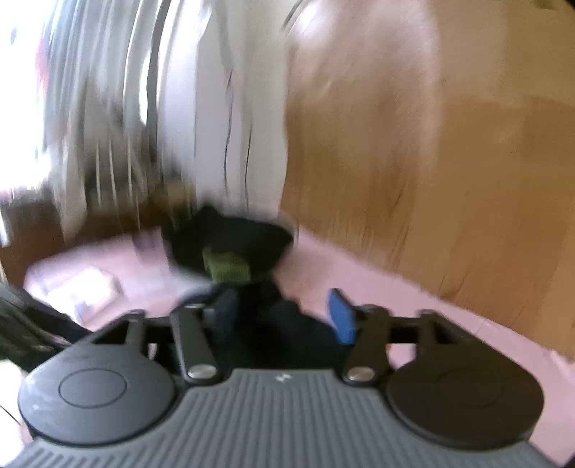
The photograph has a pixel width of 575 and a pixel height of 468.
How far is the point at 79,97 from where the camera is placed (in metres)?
0.532

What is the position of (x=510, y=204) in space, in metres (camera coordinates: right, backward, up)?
(0.291, -0.252, 0.042)

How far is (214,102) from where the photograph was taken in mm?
687

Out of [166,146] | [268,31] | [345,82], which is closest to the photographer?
[345,82]

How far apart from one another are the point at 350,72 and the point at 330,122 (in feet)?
0.352

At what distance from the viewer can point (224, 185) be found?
755 mm

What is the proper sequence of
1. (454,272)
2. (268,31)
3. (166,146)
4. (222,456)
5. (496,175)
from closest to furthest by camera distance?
(222,456) < (496,175) < (454,272) < (268,31) < (166,146)

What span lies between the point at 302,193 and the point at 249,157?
253 mm

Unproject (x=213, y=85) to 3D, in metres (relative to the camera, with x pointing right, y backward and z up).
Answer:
(-0.220, -0.673, 0.448)

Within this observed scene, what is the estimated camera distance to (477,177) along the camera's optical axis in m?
0.283

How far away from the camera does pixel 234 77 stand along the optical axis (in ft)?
2.281

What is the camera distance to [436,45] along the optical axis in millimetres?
264

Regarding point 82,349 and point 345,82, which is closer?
point 82,349

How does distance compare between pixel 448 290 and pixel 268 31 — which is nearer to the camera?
pixel 448 290

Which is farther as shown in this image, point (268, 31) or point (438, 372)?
point (268, 31)

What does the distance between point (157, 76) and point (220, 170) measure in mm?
702

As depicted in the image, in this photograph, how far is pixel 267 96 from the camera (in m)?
0.614

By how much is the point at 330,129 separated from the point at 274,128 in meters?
0.199

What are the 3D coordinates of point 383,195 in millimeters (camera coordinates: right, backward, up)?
(159, -414, 67)

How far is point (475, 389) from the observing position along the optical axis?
0.042 metres

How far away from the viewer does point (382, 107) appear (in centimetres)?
37.1

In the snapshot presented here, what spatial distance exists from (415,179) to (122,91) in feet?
4.237

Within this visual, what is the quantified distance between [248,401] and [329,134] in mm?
492
